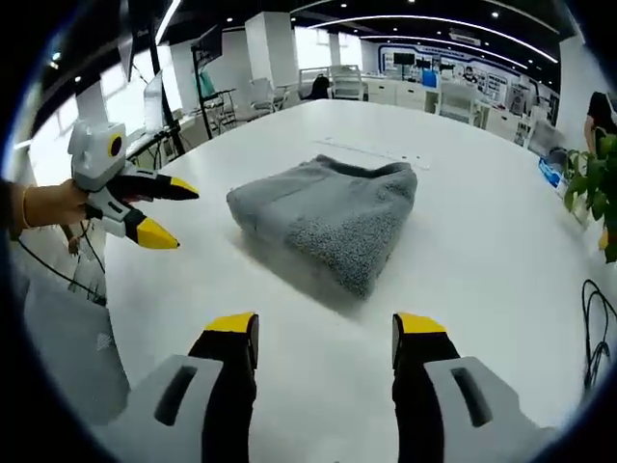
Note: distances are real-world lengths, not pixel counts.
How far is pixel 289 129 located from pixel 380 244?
545 mm

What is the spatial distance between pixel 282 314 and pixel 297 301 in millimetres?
20

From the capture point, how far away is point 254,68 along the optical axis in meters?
3.335

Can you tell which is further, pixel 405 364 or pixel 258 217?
pixel 258 217

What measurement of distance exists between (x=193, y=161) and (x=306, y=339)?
1.968 ft

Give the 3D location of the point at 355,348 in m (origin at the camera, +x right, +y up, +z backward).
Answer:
(0.031, -0.106, -0.148)

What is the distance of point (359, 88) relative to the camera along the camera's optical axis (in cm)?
229.5

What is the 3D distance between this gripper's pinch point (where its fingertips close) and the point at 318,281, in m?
0.075

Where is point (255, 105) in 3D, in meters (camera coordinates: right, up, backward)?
(-1.022, 1.928, -2.799)

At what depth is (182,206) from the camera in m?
0.335

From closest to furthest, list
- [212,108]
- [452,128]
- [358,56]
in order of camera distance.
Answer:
[452,128] < [212,108] < [358,56]

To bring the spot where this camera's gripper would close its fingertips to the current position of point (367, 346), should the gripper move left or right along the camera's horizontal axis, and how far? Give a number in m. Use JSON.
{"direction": "right", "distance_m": 0.030}

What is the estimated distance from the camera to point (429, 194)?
289mm

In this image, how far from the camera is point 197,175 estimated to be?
1.427 ft

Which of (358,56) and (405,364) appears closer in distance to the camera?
(405,364)

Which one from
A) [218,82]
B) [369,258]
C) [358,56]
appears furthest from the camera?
[358,56]

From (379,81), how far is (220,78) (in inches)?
143.27

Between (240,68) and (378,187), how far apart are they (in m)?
5.403

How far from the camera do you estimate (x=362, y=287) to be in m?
0.157

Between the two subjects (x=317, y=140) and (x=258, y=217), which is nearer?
(x=258, y=217)

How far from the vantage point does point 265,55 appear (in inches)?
118.16

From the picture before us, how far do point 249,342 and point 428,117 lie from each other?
2.982ft

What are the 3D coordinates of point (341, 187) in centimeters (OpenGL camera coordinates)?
(2.8, 4.4, -24.2)

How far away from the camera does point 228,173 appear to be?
409 mm

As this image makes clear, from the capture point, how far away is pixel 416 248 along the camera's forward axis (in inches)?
8.57

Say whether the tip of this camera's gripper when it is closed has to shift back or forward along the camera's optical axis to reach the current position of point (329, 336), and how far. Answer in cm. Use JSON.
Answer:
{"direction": "forward", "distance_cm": 3.1}

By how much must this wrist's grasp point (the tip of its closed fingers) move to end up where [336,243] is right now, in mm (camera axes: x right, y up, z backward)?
(4, 39, -44)
